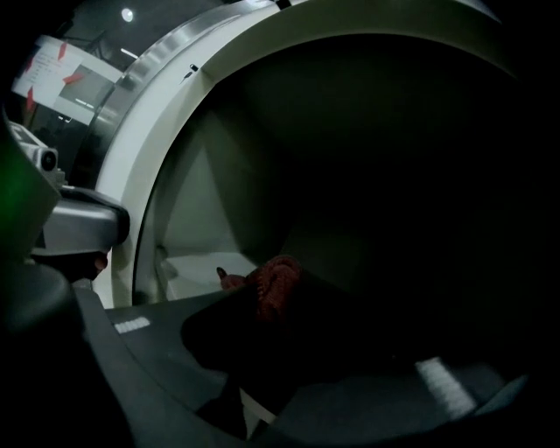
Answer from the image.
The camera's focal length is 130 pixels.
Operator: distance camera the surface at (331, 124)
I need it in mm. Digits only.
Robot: 107
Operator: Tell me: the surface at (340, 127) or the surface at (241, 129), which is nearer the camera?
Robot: surface at (340, 127)
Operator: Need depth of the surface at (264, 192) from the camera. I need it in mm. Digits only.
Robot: 235
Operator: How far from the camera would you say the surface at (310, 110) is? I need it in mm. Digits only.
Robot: 100
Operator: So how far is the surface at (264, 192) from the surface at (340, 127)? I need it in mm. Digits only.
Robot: 161
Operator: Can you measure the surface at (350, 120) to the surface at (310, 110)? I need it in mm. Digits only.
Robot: 38
